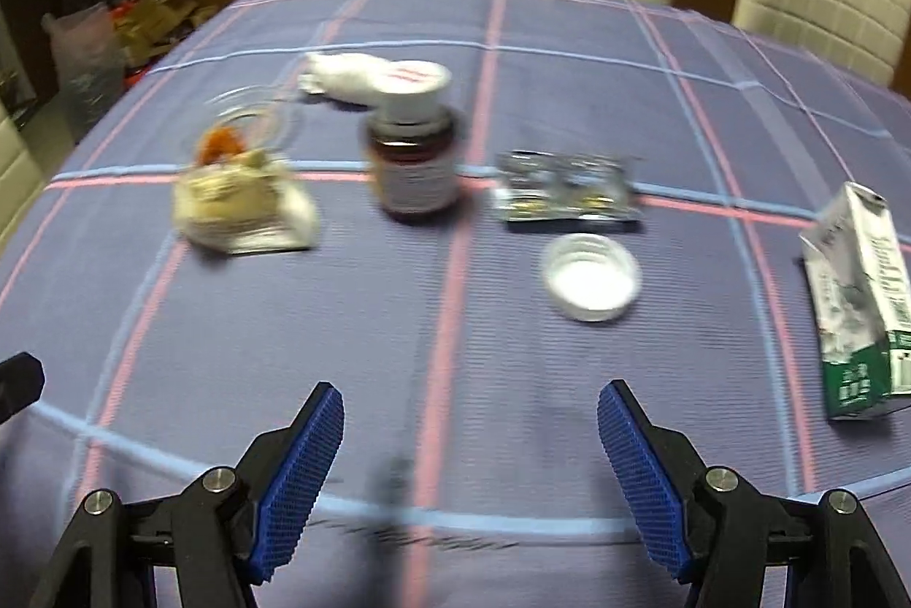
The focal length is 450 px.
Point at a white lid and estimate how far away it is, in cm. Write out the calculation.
Pixel: (593, 276)
Opposite edges: (540, 278), (642, 278)
Size in pixels = 642 - 540 = 102 px
Actual size ≈ 4.5 cm
Distance from the camera = focal length * actual size / size in pixels = 450 * 4.5 / 102 = 19.9 cm
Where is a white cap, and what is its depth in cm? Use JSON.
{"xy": [414, 95], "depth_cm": 16.5}
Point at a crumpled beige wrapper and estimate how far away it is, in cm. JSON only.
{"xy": [239, 207], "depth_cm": 18.7}
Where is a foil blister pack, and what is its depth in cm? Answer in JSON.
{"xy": [566, 188], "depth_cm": 22.8}
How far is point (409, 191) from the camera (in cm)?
19.6
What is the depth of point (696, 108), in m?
0.294
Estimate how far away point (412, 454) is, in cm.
15.0
